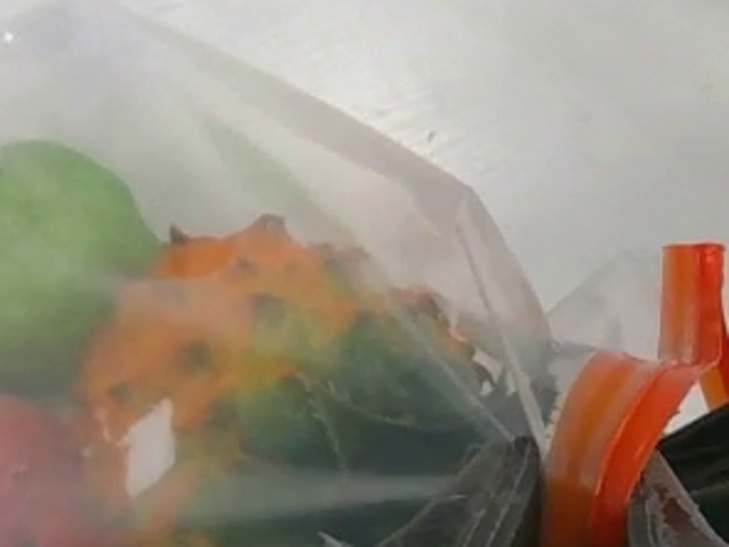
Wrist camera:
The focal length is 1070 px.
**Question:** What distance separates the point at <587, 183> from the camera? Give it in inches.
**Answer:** 18.1 in

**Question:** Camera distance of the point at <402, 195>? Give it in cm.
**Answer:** 42.3 cm

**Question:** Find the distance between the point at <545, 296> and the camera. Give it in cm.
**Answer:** 43.6 cm

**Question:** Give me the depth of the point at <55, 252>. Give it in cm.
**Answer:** 34.6 cm

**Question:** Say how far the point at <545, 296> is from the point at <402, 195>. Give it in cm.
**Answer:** 7.1 cm

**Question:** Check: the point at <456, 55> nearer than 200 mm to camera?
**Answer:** No

